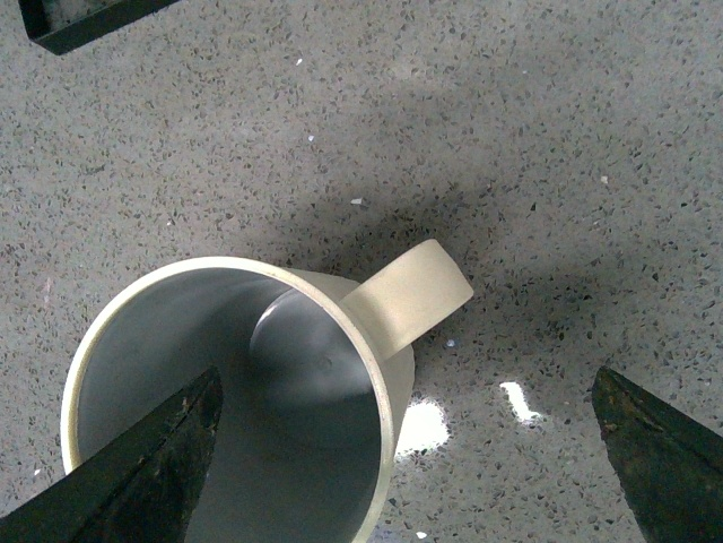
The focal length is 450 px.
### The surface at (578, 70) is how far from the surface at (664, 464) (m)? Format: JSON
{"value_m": 0.157}

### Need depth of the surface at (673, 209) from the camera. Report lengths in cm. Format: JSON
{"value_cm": 17.1}

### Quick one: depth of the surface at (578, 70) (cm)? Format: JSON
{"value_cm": 17.9}

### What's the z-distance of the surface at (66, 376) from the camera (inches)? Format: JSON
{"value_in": 8.7}

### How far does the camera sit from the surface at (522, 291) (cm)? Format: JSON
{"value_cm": 18.1}

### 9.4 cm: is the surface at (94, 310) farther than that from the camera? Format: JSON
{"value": true}

